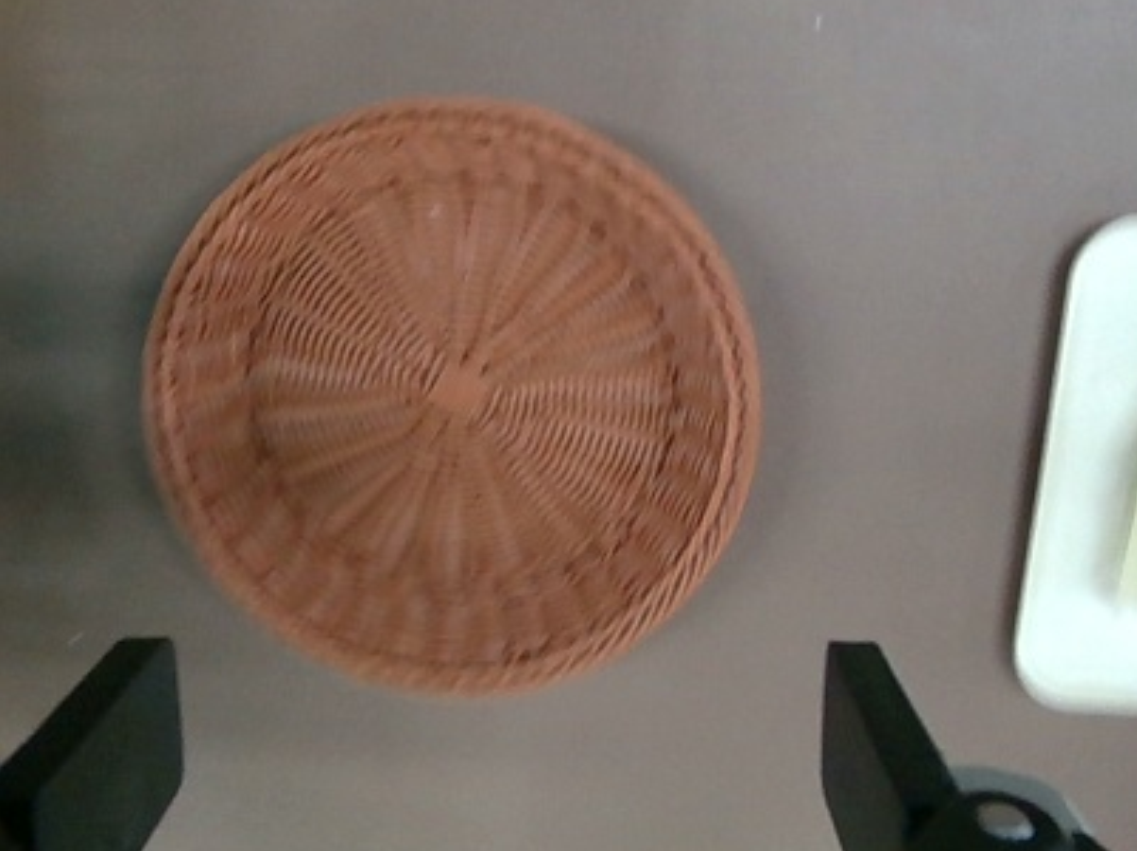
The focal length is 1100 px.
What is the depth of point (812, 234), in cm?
56.1
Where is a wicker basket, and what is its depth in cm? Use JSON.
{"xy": [455, 387], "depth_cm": 56.5}
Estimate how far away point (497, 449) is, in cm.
57.0
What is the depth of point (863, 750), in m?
0.123
